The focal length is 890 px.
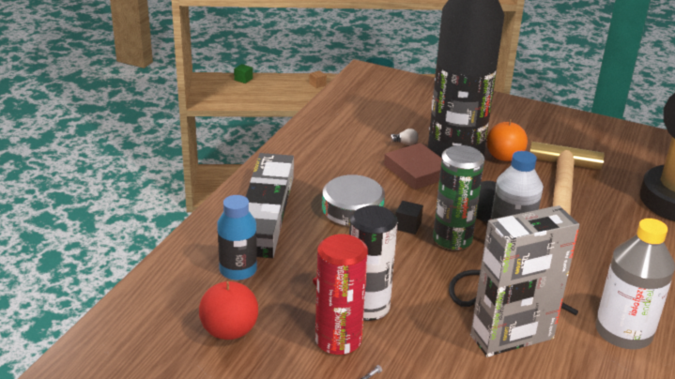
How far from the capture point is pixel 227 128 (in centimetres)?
292.2

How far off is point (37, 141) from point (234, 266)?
192.1cm

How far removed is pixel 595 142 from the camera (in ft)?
4.65

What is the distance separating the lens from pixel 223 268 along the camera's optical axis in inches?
43.08

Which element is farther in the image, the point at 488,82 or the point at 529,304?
the point at 488,82

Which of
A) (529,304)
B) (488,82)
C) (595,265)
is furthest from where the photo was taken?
(488,82)

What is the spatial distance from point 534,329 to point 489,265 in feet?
0.36

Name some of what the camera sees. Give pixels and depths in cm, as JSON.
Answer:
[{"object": "bottle", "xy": [237, 239], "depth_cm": 106.3}, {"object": "can", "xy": [457, 197], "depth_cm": 111.1}, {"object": "box", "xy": [415, 165], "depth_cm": 129.7}]

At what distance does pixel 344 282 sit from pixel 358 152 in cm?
46.1

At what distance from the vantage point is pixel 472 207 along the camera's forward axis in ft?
3.69

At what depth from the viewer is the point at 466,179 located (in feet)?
3.60

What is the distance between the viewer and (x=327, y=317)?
3.155 feet

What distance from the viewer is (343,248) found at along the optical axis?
3.067 ft

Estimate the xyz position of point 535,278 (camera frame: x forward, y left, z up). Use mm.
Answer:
(953, -214, -96)

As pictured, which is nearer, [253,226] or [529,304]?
[529,304]

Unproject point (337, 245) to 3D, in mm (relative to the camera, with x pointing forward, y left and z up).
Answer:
(939, 0, -59)

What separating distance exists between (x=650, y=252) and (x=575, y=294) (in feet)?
0.51

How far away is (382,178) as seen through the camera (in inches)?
51.30
